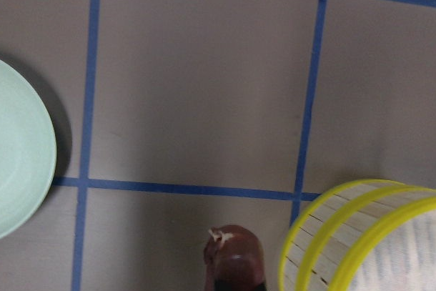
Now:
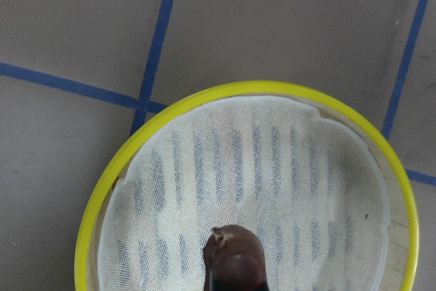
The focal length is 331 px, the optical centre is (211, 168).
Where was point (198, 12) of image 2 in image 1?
[330, 119]
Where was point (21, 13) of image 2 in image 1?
[205, 147]
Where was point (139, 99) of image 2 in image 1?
[294, 192]
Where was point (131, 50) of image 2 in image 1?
[285, 157]
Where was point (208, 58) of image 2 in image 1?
[341, 152]
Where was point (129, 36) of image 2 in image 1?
[282, 147]
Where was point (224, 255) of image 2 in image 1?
on the gripper
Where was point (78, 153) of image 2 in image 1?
hidden
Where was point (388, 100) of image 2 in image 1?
out of view
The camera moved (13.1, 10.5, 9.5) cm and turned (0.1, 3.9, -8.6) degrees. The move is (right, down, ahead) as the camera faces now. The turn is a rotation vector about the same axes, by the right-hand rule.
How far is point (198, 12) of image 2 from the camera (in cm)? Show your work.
Same point in image 1: (330, 119)
Lens distortion: small
With the camera's turn undone = (330, 119) rotated by (-0.1, -3.9, 8.6) degrees = (311, 137)
Parallax in y = 137 - 12 = 125 px
Pixels from centre = 137 - 168 = -31 px
Depth = (focal length * move down - pixels from centre * move ahead) / parallax = (331 * 10.5 - (-31) * 9.5) / 125 = (3475.5 - (-294.5)) / 125 = 3770 / 125 = 30.2 cm
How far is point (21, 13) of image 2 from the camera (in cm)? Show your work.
Same point in image 1: (205, 147)
Lens distortion: small
With the camera's turn undone = (205, 147) rotated by (-0.1, -3.9, 8.6) degrees = (186, 145)
Parallax in x = 186 - 21 = 165 px
Pixels from centre = 186 - 211 = -25 px
Depth = (focal length * move right - pixels from centre * move ahead) / parallax = (331 * 13.1 - (-25) * 9.5) / 165 = (4336.1 - (-237.5)) / 165 = 4573.6 / 165 = 27.7 cm
